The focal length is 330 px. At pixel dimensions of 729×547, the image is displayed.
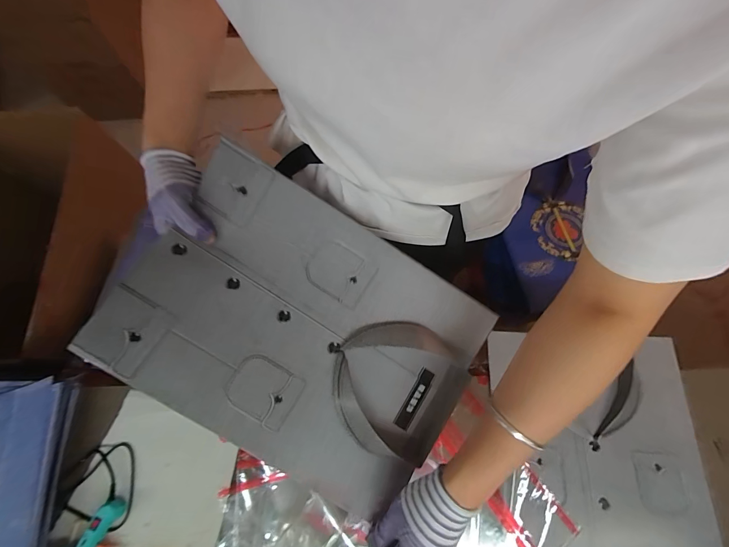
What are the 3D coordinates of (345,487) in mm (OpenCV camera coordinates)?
(-22, 239, 368)

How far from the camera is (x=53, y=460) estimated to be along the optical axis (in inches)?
18.74

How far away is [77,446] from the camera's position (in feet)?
1.635

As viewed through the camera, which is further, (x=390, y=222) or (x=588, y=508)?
(x=588, y=508)

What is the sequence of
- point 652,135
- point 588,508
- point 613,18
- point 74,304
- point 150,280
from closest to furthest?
point 613,18 < point 652,135 < point 150,280 < point 588,508 < point 74,304

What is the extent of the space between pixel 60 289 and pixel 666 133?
1.050 m

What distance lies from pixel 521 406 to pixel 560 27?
28.2 cm

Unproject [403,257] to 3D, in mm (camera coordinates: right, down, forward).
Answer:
(47, -19, 396)

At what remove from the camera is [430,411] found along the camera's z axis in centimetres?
39.9

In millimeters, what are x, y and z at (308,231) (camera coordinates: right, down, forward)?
(-66, -49, 387)

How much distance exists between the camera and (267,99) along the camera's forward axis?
0.436m

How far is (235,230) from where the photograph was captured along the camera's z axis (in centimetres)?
38.2

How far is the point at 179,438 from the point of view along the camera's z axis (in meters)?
0.502

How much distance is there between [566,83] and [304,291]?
1.021 feet

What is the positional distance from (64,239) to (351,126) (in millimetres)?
848

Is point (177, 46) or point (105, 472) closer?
point (177, 46)

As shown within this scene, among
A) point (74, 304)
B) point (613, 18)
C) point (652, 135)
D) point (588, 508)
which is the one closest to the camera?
point (613, 18)

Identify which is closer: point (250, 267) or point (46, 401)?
point (250, 267)

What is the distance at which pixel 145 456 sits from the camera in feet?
1.617

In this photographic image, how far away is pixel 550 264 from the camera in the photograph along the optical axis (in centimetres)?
69.2

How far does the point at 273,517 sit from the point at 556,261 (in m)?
0.688

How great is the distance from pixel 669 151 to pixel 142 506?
0.686 meters

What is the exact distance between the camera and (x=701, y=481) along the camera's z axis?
450 millimetres
